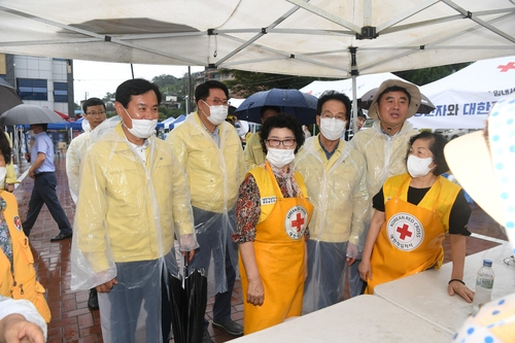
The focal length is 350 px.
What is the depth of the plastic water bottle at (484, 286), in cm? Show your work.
Edges: (484, 259), (476, 312)
Physical size: about 25.0 cm
Size in the image = sqrt((484 - 476)^2 + (312 - 259)^2) = 54 px
Depth = focal length * physical size / size in the image = 350 * 25.0 / 54 = 162.0 cm
